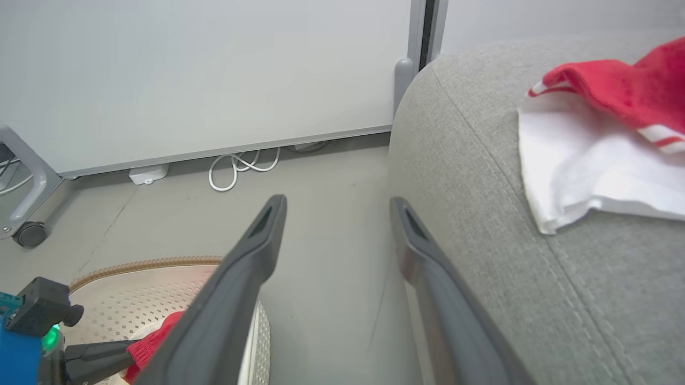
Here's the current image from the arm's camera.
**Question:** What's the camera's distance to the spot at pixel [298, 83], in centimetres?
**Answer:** 57.6 centimetres.

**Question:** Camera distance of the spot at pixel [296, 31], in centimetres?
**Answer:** 50.4 centimetres.

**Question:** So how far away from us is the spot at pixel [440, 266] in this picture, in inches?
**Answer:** 2.8 inches.

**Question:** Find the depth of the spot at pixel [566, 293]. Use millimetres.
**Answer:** 113 millimetres.

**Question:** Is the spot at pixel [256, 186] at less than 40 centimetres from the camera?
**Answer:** No.

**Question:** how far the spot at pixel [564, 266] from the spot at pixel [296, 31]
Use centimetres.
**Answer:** 55.2 centimetres.

